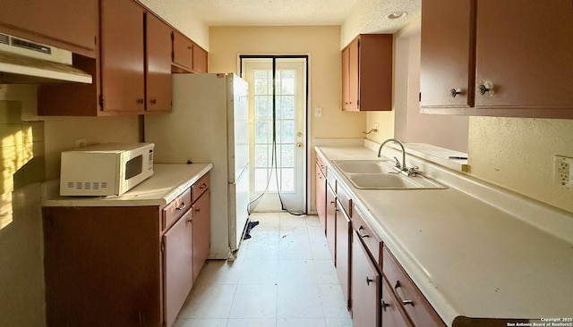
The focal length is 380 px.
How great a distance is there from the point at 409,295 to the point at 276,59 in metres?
3.91

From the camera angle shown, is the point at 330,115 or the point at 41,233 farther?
the point at 330,115

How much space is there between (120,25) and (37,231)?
120 centimetres

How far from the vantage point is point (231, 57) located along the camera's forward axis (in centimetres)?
458

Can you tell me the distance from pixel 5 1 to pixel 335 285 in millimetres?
2529

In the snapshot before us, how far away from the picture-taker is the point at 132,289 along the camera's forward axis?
6.54ft

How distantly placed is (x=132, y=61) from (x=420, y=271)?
210 cm

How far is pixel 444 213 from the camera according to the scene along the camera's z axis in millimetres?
1589

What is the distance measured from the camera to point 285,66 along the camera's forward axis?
15.3 ft

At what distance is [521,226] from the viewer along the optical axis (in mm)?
1420

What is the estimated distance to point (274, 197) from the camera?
16.0 ft

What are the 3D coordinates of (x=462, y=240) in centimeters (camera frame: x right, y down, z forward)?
(58, 25, 126)

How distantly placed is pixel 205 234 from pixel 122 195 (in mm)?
1187

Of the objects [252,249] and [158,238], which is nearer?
[158,238]

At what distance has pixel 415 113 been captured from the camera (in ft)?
11.5

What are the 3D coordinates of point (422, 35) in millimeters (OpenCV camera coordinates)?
(647, -613, 1831)

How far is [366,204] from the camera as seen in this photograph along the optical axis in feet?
5.74

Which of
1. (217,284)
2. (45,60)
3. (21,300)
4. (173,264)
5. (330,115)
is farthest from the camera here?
(330,115)

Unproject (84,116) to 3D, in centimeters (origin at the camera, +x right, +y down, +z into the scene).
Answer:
(-111, -26, 211)

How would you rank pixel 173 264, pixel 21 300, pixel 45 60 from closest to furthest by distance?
pixel 45 60
pixel 21 300
pixel 173 264

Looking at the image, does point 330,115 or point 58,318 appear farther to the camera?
point 330,115

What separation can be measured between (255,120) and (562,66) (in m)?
3.96

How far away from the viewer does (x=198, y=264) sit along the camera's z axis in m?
2.86
